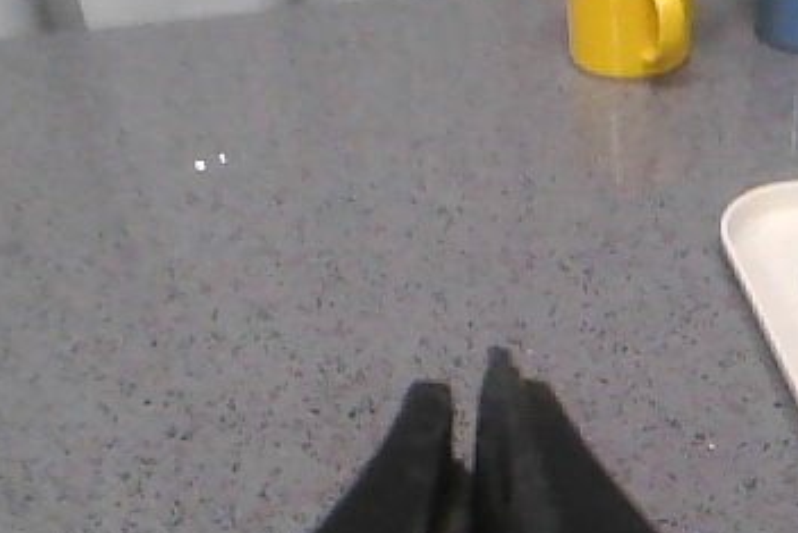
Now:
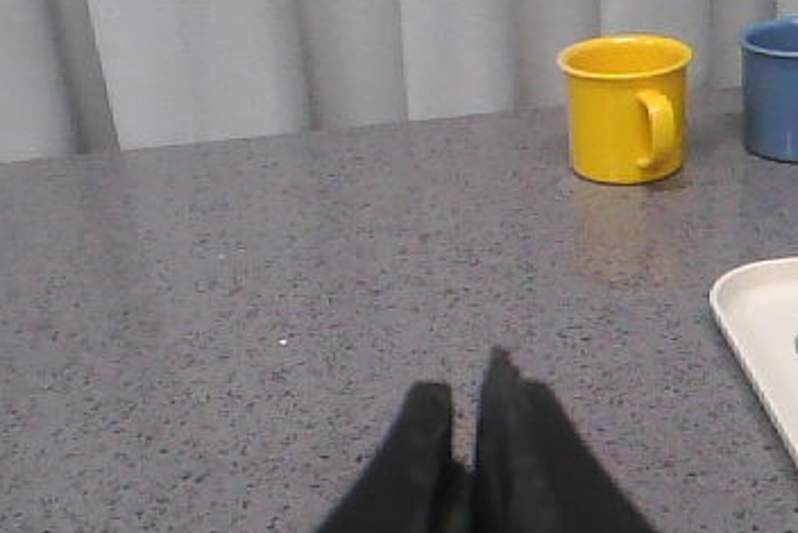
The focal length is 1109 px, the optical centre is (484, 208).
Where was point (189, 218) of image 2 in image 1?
[164, 116]
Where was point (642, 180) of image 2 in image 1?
[646, 75]
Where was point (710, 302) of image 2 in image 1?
[719, 230]
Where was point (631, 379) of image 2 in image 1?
[636, 320]
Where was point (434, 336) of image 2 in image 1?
[428, 266]
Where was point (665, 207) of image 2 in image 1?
[670, 108]
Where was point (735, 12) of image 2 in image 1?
out of view
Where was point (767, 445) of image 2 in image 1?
[778, 402]
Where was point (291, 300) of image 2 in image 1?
[276, 219]
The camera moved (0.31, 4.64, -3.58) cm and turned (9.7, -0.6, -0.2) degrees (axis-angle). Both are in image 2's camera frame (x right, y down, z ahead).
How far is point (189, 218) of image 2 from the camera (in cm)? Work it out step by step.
Match in image 1: (164, 116)
Lens distortion: small
Without the rotation = (164, 116) rotated by (-9.7, 0.6, 0.2) degrees = (176, 303)
Shift in y = 303 - 218 = 85 px
Pixels from centre = 303 - 208 = 95 px
Depth = (focal length * move down - pixels from centre * move ahead) / shift = (1109 * 4.64 - 95 * (-3.58)) / 85 = (5145.76 - (-340.1)) / 85 = 5485.86 / 85 = 64.5 cm
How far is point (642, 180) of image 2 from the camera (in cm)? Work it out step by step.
Match in image 1: (646, 75)
Lens distortion: small
Without the rotation = (646, 75) rotated by (-9.7, 0.6, 0.2) degrees = (657, 264)
Shift in y = 264 - 180 = 84 px
Pixels from centre = 264 - 208 = 56 px
Depth = (focal length * move down - pixels from centre * move ahead) / shift = (1109 * 4.64 - 56 * (-3.58)) / 84 = (5145.76 - (-200.48)) / 84 = 5346.24 / 84 = 63.6 cm
